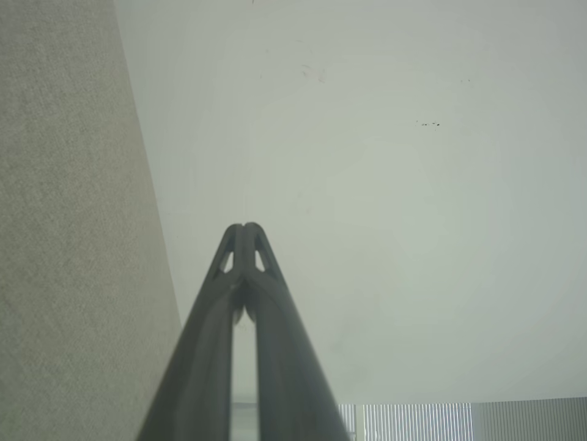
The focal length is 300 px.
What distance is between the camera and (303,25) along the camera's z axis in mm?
490

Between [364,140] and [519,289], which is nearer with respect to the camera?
[364,140]

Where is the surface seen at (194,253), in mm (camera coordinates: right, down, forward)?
(-253, 85, 748)

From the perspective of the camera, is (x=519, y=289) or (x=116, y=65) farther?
(x=519, y=289)

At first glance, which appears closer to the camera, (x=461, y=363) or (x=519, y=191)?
(x=519, y=191)

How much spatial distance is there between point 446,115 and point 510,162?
17.3 centimetres

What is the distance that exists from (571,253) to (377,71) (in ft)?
2.139

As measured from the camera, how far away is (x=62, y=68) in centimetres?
19.2

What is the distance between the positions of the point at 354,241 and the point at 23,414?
676 millimetres

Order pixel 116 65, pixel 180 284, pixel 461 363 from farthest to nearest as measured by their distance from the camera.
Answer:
pixel 461 363, pixel 180 284, pixel 116 65

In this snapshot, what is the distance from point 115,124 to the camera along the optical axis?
0.915 feet

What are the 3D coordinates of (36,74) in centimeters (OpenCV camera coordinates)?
(-16.4, -9.4, 16.6)

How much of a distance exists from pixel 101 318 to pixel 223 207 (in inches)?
17.48

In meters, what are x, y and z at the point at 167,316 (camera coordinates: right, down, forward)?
(-0.194, 0.148, 0.447)

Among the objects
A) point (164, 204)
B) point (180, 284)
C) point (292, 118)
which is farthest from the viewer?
point (180, 284)

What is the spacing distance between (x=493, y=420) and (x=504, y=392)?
146 mm

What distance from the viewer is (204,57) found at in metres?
0.495

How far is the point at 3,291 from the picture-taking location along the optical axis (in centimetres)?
14.7

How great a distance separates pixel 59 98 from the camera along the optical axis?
0.190 metres

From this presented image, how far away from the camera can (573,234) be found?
741mm

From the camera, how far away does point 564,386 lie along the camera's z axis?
1017 mm

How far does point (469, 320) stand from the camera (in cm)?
88.1

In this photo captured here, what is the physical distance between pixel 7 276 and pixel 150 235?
0.752 feet
